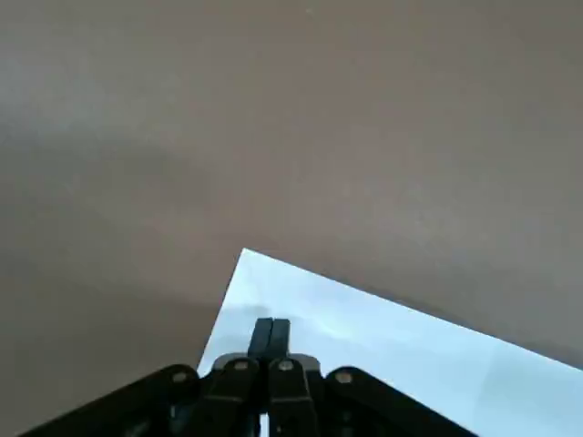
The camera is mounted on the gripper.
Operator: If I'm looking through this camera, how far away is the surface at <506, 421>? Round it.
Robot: 7 in
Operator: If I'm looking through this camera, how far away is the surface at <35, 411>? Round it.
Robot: 6 in
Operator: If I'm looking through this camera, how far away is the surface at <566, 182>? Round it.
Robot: 7 in
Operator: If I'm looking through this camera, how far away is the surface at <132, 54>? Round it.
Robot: 6 in
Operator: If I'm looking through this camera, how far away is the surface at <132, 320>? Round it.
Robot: 6 in
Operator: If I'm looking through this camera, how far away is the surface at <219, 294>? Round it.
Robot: 6 in
